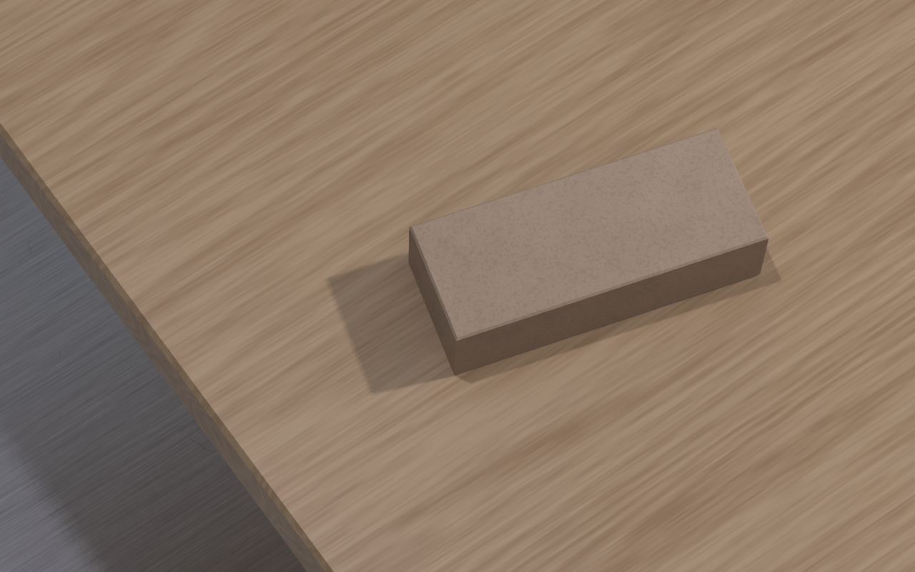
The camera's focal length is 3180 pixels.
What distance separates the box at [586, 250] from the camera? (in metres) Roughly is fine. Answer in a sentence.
The photo places the box at [586, 250] at a depth of 1.13 m.
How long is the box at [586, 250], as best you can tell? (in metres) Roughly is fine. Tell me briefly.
Physically, the box at [586, 250] is about 0.12 m in length.
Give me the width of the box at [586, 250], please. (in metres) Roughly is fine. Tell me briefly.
In reality, the box at [586, 250] is 0.06 m wide.
